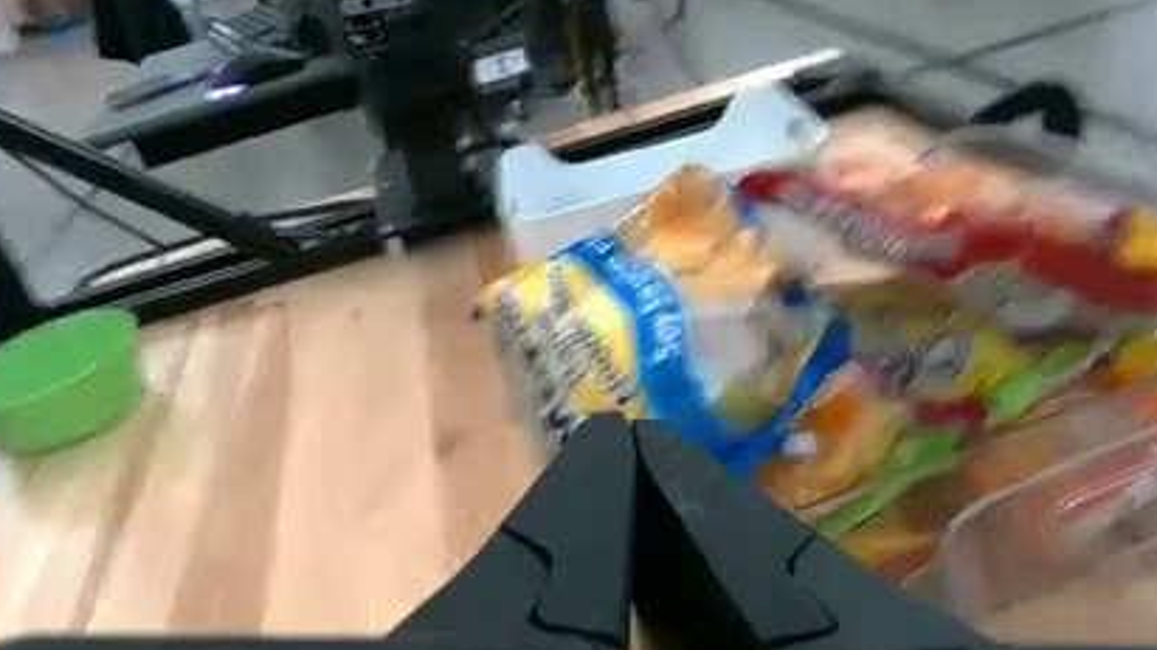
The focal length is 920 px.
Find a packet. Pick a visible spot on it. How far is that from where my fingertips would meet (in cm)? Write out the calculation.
Where the fingertips would meet: pixel (635, 458), depth: about 10.9 cm
Packet: pixel (662, 325), depth: about 29.1 cm
Forward = object depth - fingertip depth = 29.1 - 10.9 = 18.2 cm
Right of the fingertips: about 2.6 cm
Down from the fingertips: about -1.1 cm
Straight-line distance = sqrt(forward^2 + right^2 + down^2) = sqrt(18.2^2 + 2.6^2 + (-1.1)^2) = 18.4 cm
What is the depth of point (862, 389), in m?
0.30
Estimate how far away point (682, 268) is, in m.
0.30
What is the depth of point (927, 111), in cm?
70.3
